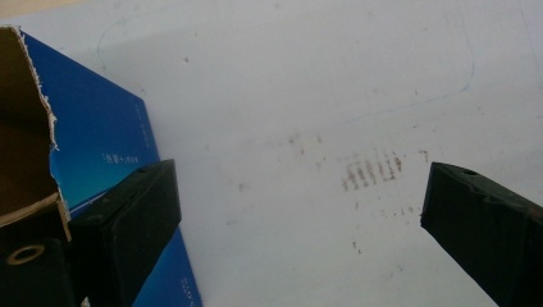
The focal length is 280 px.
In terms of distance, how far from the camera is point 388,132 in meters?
0.318

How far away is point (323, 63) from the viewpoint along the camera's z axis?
0.318m

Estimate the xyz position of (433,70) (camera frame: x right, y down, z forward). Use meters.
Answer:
(0.188, -0.097, 0.320)

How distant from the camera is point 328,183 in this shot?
1.035 feet

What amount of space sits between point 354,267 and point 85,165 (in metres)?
0.282

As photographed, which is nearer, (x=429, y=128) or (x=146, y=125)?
(x=146, y=125)

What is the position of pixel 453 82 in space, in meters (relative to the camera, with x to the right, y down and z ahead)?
(0.212, -0.083, 0.321)

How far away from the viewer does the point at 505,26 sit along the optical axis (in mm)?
323

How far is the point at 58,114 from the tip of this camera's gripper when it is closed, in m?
0.147

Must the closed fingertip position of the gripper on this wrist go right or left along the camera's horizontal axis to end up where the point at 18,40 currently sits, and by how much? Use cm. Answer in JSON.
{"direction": "left", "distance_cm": 15.5}

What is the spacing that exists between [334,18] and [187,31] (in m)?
0.169

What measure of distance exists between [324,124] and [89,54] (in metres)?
0.278

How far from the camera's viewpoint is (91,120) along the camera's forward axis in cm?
19.4

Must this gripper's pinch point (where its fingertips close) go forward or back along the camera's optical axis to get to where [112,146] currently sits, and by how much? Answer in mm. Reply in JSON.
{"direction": "forward", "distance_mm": 100}

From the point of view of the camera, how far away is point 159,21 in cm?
31.4

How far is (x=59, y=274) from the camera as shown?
0.052 meters

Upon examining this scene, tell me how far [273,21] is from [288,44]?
1.25 inches

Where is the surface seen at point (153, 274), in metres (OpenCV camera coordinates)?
(-0.095, 0.096, 0.221)

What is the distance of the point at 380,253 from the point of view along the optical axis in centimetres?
31.6

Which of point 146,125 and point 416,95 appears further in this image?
point 416,95

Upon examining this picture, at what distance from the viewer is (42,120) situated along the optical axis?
0.276 m

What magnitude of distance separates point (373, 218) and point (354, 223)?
23 mm

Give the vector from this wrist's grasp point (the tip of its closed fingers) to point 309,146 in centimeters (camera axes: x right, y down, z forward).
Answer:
(3.3, -1.6, 20.2)

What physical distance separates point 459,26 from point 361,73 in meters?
0.129
